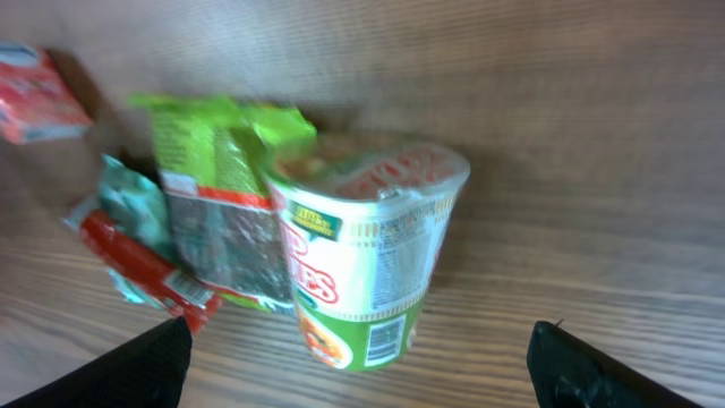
### What lateral offset separates the pink carton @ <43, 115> from the gripper's fingertips?
A) 24cm to the right
B) 24cm to the left
B) 24cm to the left

### What is the projected distance from the fingertips to the barcode @ <386, 332> along the approach direction?
A) 4cm
B) 1cm
C) 2cm
D) 6cm
D) 6cm

### Do we move right or left to line up with the barcode @ <386, 332>?
A) right
B) left
A) right

### The pink carton — depth?
A) 58cm
B) 27cm
C) 123cm
B) 27cm

